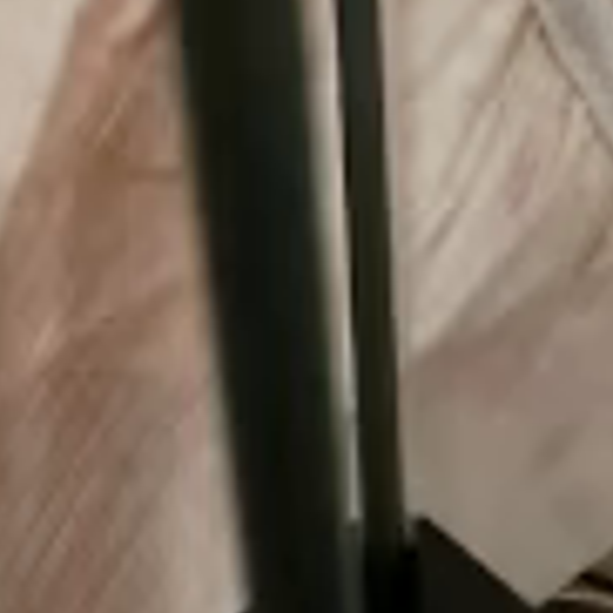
From the camera's viewpoint, the farther of the spot at (582, 90) and the spot at (3, 515) is the spot at (582, 90).
The estimated depth of the spot at (555, 191) from the camera is 220mm.
By my estimate, the spot at (454, 407) is 214mm from the camera.
The depth at the spot at (37, 185) is 203mm.
Going straight from the spot at (454, 407) to the spot at (582, 90) covers 48mm.
The direct distance between the spot at (555, 191) and the spot at (23, 191) works out to 71mm.
From the viewpoint of this photo, the spot at (23, 191) is 202mm away.
By my estimate, the spot at (549, 10) is 227mm from the camera.
